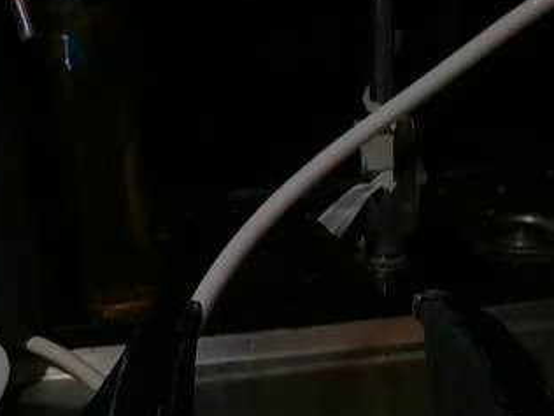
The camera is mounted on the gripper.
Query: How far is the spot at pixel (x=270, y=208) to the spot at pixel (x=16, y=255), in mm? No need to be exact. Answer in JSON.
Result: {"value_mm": 190}
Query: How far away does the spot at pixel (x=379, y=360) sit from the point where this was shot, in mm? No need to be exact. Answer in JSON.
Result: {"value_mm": 495}
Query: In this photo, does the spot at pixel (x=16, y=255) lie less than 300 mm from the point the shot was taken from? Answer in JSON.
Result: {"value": false}
